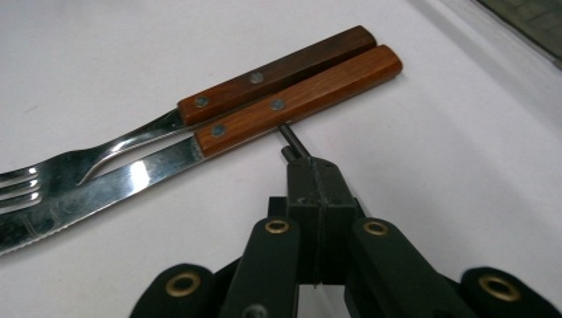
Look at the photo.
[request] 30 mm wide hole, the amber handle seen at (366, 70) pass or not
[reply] yes
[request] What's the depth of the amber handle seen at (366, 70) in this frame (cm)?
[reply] 12.7 cm
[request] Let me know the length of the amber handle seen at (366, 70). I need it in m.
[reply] 0.095 m
